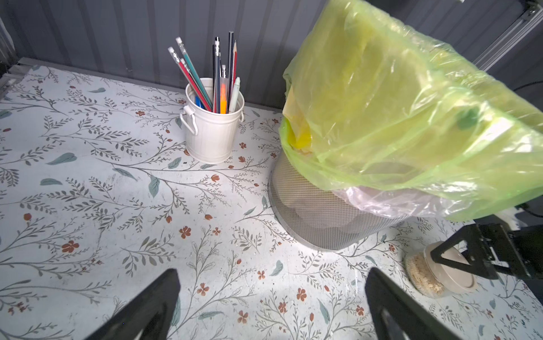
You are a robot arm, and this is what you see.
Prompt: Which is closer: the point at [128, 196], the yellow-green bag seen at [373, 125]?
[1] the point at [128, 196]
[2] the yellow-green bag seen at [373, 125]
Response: [2] the yellow-green bag seen at [373, 125]

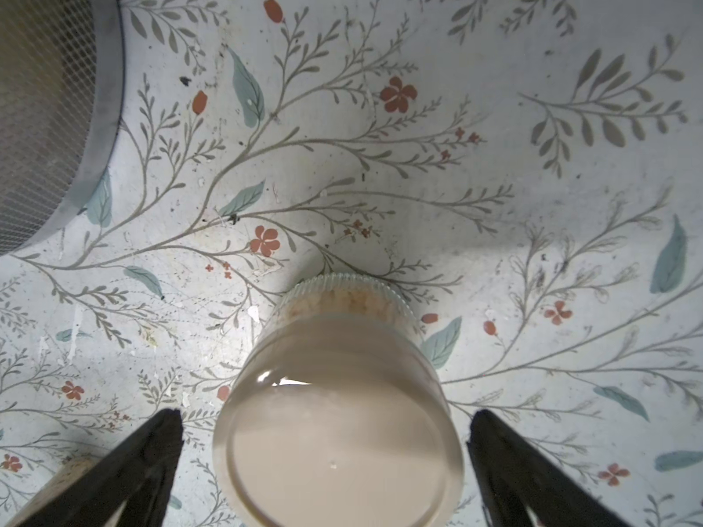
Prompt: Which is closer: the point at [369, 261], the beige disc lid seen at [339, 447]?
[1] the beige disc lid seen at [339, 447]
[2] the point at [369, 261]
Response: [1] the beige disc lid seen at [339, 447]

